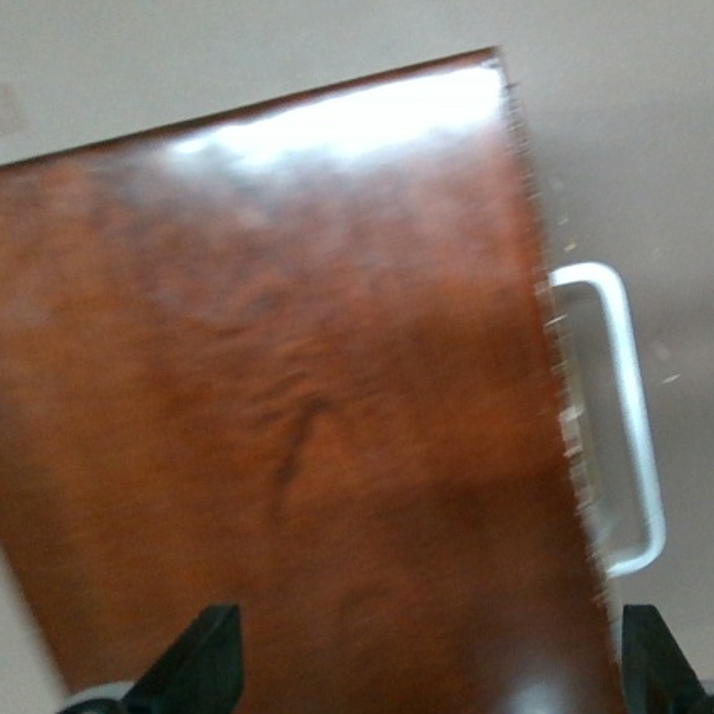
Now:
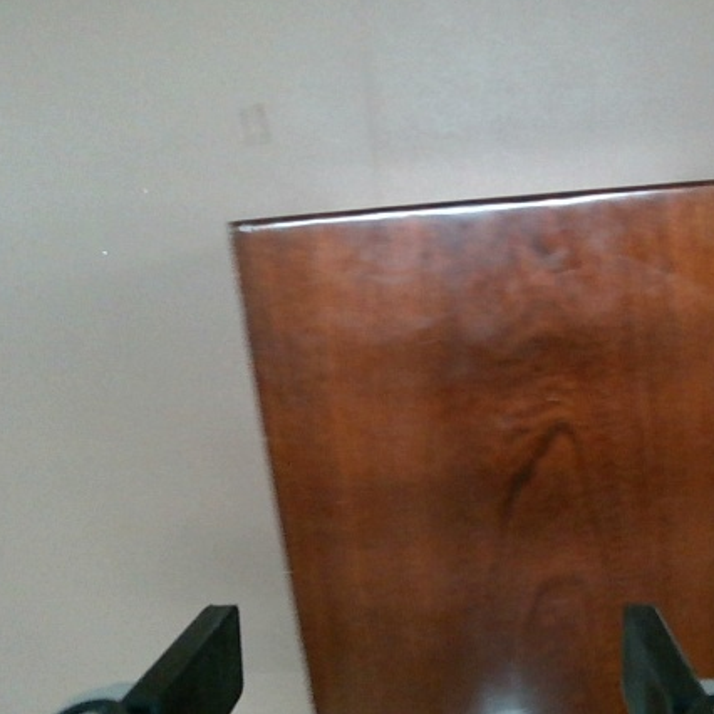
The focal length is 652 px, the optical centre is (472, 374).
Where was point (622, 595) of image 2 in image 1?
[443, 599]
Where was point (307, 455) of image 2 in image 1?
[19, 484]
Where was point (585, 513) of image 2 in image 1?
[374, 506]
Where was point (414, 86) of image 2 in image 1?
[180, 37]
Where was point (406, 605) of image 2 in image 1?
hidden
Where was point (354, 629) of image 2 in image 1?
hidden
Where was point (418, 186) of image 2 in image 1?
hidden
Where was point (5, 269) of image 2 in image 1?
out of view
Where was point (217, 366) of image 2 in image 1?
hidden
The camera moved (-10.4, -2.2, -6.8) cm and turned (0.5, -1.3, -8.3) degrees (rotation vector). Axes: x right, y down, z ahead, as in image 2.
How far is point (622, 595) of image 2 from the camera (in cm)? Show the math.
In image 1: (443, 599)
Lens distortion: small
Without the rotation = (443, 599) rotated by (-0.5, 1.3, 8.3) degrees = (425, 600)
Parallax in x = 425 - 622 = -197 px
Pixels from centre = 425 - 472 = -47 px
Depth = (focal length * move right - pixels from centre * move ahead) / parallax = (652 * (-10.4) - (-47) * (-6.8)) / (-197) = (-6780.8 - 319.6) / (-197) = -7100.4 / (-197) = 36.0 cm
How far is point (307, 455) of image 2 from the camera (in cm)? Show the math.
In image 1: (19, 484)
Lens distortion: small
Without the rotation = (19, 484) rotated by (-0.5, 1.3, 8.3) degrees = (29, 424)
Parallax in x = 29 - 307 = -278 px
Pixels from centre = 29 - 472 = -443 px
Depth = (focal length * move right - pixels from centre * move ahead) / parallax = (652 * (-10.4) - (-443) * (-6.8)) / (-278) = (-6780.8 - 3012.4) / (-278) = -9793.2 / (-278) = 35.2 cm
